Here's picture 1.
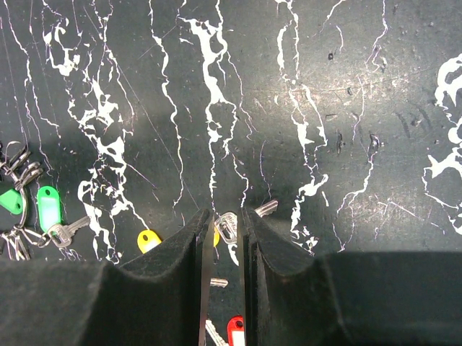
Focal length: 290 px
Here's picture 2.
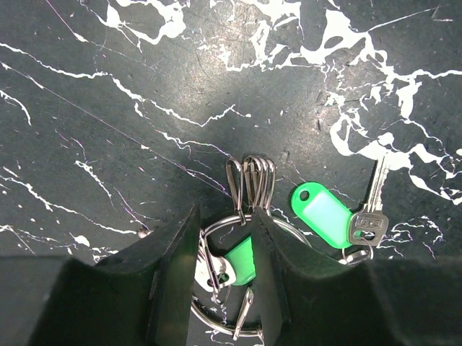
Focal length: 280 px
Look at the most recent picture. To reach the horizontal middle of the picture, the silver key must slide left.
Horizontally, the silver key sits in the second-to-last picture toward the left.
